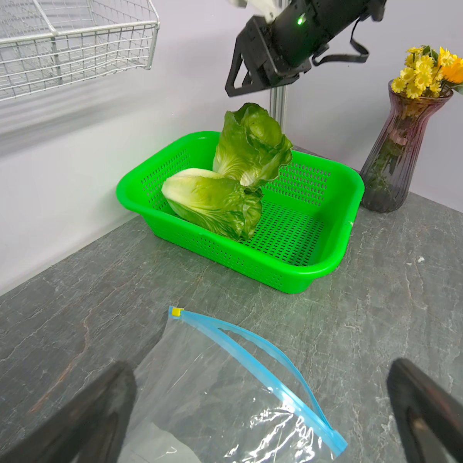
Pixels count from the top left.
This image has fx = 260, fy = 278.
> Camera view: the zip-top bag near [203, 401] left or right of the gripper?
Left, judging by the image.
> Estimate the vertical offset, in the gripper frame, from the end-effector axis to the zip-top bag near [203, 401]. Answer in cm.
Go 21.6 cm down.
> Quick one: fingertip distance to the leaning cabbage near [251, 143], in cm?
My estimate: 36.5 cm.
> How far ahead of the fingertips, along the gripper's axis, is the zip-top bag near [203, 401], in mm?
122 mm forward.
